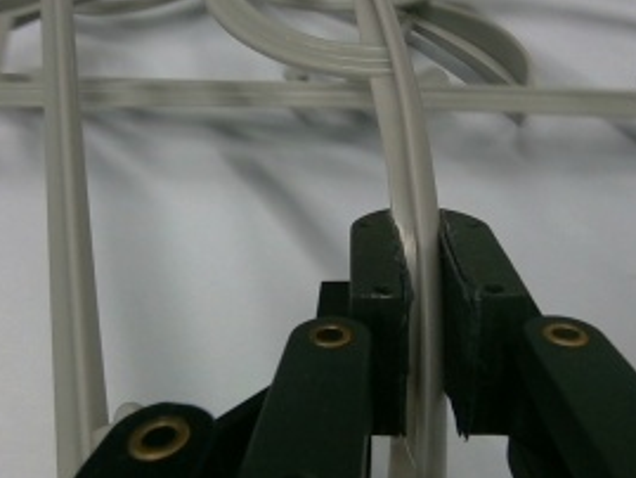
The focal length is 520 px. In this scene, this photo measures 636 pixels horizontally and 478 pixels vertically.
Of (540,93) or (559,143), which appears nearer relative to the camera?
(540,93)

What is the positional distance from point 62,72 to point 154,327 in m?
0.086

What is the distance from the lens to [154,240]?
0.658 ft

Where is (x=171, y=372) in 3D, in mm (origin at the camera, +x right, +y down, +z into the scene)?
(-47, 43, 174)

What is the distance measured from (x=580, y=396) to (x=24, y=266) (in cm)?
20.5

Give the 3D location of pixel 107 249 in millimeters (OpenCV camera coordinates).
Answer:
(-79, 4, 203)

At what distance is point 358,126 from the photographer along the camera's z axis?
20.8 centimetres

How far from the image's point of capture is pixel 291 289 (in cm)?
18.0

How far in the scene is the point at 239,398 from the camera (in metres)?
0.165

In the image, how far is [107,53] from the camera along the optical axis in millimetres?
258

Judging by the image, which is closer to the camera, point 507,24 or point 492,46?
point 492,46

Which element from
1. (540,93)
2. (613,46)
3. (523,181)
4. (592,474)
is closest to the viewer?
(592,474)

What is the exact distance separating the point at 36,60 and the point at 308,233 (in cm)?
17.9

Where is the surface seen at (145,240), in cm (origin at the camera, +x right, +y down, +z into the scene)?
(-6.4, 0.0, 20.1)

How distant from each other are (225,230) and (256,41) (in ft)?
0.281

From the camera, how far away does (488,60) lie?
7.60 inches

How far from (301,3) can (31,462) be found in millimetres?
210

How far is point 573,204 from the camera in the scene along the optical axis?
173 millimetres

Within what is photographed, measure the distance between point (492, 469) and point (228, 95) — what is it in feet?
0.483

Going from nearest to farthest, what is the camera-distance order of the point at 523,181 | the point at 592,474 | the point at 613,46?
the point at 592,474
the point at 523,181
the point at 613,46

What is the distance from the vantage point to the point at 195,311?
0.601 ft

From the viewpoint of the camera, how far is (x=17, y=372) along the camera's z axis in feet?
0.607

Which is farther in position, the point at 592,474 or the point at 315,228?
the point at 315,228
